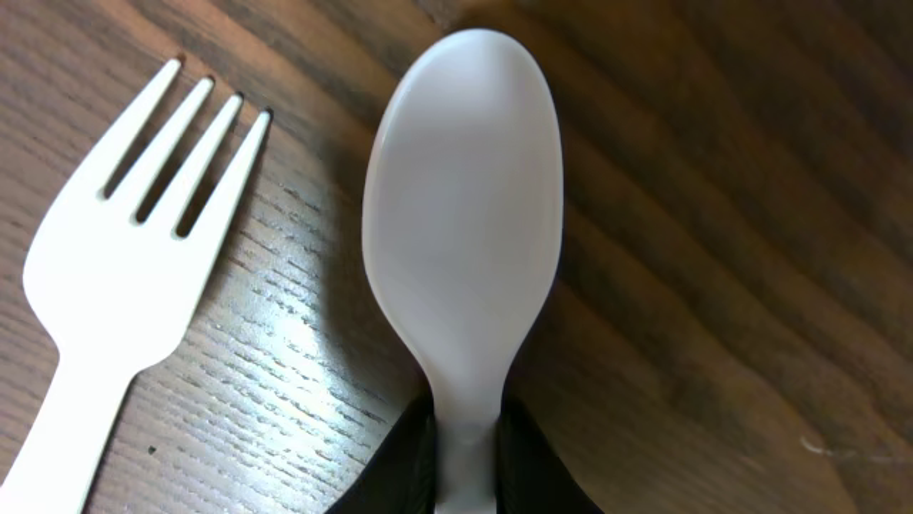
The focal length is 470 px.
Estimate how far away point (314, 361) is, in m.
0.093
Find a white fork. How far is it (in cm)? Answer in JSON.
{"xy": [129, 270], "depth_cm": 8.2}
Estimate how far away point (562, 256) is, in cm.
8.7
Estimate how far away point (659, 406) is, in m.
0.098
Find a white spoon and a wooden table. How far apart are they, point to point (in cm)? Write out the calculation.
White spoon: at (460, 214), depth ≈ 7.8 cm
Wooden table: at (713, 257), depth ≈ 8.8 cm
Gap across the image ≈ 4.9 cm
Depth gap = 8.8 − 7.8 = 1.0 cm
Total distance = √(gap across the image² + depth gap²) = √(4.9² + 1.0²) = 5.0 cm
